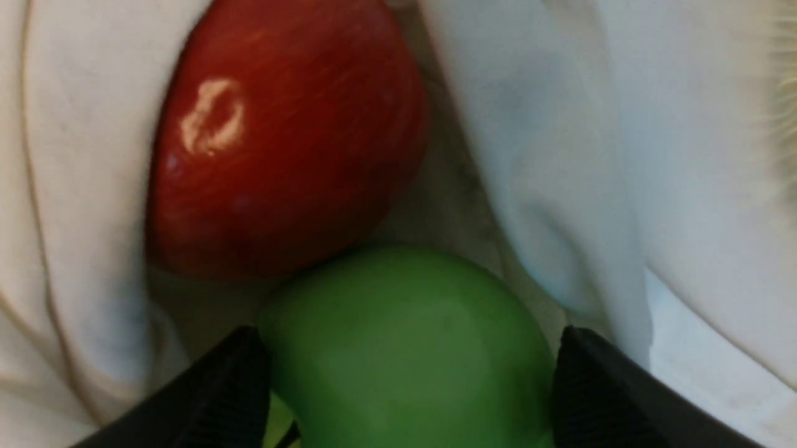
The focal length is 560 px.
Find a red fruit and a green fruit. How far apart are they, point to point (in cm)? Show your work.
Red fruit: pixel (291, 140), depth ≈ 10.0 cm
Green fruit: pixel (413, 359), depth ≈ 10.8 cm
Difference in the image plane ≈ 4.6 cm
Depth difference = 10.8 - 10.0 = 0.8 cm
Total distance = √(difference in the image plane² + depth difference²) = √(4.6² + 0.8²) = 4.7 cm
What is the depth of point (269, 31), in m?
0.097
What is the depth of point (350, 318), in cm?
11.1
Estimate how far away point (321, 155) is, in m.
0.103
